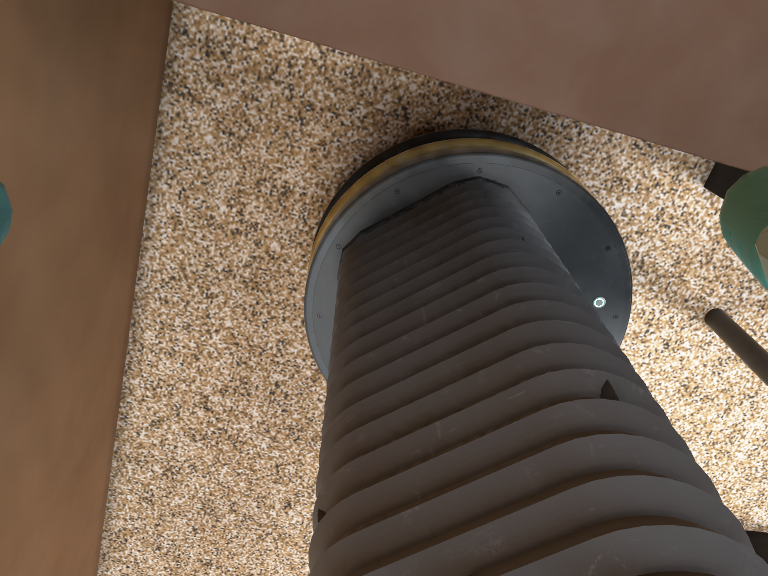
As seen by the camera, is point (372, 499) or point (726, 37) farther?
point (372, 499)

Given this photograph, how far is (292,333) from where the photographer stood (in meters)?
1.366

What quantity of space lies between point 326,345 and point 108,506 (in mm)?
851

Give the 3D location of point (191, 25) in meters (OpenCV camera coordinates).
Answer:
(-0.329, -0.449, 1.106)

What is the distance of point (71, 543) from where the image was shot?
51.62 inches

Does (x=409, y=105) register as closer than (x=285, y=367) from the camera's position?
Yes

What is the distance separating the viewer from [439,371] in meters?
0.575

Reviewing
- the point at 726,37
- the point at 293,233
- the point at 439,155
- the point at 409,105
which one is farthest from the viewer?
the point at 293,233

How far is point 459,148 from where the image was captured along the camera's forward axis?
3.235ft

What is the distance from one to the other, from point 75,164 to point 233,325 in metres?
0.575

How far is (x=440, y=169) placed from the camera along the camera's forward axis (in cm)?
96.6

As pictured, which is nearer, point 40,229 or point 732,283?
point 40,229

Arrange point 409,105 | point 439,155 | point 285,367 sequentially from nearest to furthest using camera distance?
point 439,155 < point 409,105 < point 285,367

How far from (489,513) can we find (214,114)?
0.955 m

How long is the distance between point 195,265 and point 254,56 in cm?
42.3

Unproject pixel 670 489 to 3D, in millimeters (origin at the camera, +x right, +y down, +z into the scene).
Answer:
(170, 119, 383)

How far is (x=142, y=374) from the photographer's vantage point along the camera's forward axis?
55.20 inches

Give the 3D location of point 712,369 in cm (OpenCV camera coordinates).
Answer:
(72.3, 17.9, 142.4)

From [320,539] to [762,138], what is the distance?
41.4 cm

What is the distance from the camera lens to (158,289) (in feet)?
4.318

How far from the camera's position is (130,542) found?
1.611m

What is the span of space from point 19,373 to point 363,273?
1.503 feet

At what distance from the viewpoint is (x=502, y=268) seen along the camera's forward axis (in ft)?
2.275
